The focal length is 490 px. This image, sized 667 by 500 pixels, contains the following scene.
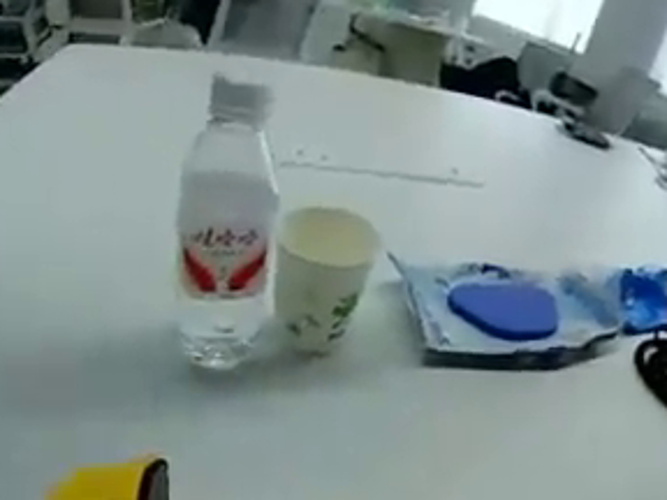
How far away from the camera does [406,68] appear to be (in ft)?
12.79

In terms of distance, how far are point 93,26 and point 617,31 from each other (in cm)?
318.8

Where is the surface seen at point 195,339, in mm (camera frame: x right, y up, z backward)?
(-85, -53, -288)

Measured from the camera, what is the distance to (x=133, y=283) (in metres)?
0.35

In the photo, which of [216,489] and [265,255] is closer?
[216,489]

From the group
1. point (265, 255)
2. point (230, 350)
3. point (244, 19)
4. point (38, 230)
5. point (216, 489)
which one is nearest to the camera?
point (216, 489)

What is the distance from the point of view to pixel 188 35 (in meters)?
2.09

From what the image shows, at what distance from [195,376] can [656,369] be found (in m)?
0.39

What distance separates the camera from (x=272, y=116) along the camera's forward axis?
0.73 metres

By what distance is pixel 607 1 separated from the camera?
8.877ft

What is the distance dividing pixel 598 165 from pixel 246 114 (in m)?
0.99

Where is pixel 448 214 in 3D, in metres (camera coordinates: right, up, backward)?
(0.135, 0.043, -0.569)

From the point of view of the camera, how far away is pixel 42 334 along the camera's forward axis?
0.29 metres

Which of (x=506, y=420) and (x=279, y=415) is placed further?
(x=506, y=420)

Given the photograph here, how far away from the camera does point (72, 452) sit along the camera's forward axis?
0.23m

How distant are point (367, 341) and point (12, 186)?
1.292 ft

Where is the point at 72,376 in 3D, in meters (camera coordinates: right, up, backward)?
(-0.167, -0.076, -0.270)

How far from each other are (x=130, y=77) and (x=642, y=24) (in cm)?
306.8

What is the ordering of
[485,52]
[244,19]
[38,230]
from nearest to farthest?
[38,230] → [244,19] → [485,52]

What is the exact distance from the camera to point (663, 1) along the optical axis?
2.26 metres

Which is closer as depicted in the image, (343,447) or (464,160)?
(343,447)

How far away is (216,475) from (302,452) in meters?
0.05

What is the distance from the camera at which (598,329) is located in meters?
0.39
